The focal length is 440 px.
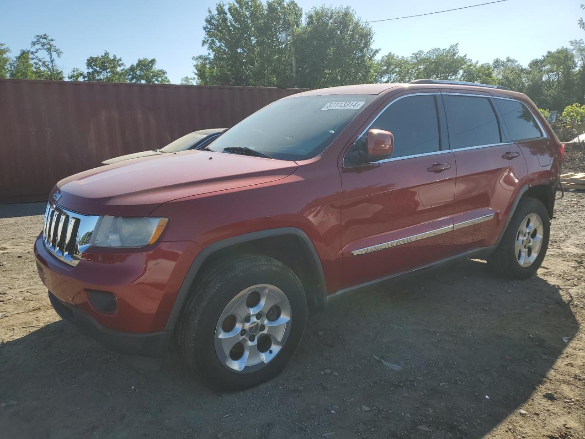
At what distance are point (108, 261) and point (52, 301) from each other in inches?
30.4

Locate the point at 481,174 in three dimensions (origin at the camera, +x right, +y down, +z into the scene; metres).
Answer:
(1.55, -0.37, 3.61)

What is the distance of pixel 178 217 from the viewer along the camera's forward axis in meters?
2.21

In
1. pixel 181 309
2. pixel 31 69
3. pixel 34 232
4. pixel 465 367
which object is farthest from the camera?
pixel 31 69

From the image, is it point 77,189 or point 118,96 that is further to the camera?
point 118,96

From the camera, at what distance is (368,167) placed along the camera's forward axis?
9.42 feet

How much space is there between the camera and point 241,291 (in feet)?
7.91

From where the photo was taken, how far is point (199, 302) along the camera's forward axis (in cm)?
230

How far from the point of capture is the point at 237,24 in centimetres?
3897

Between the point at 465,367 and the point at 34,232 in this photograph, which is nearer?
the point at 465,367

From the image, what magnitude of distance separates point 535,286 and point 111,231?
3.84m

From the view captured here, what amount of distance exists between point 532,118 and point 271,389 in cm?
362

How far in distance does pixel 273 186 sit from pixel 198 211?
18.6 inches

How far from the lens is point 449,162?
11.1ft

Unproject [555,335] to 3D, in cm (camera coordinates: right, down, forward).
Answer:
(196, 86, 327)

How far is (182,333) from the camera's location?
234cm

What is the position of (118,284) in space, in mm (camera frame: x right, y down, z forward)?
(-849, 318, 2143)

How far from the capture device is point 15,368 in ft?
9.29

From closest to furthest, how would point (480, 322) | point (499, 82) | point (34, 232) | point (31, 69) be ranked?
point (480, 322) → point (34, 232) → point (31, 69) → point (499, 82)

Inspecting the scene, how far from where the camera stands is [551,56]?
6175 cm

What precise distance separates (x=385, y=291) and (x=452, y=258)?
76 cm

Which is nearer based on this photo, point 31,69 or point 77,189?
point 77,189

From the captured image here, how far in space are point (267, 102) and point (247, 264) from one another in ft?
36.3
